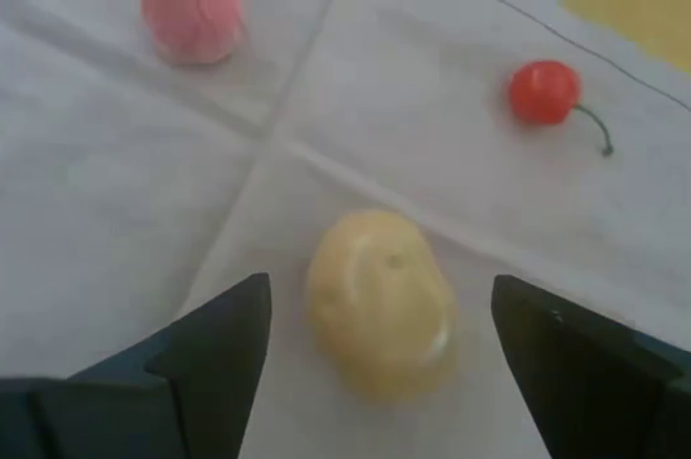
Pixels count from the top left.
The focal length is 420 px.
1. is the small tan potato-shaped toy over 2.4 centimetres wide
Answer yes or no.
Yes
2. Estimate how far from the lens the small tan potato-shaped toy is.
That's 11.6 centimetres.
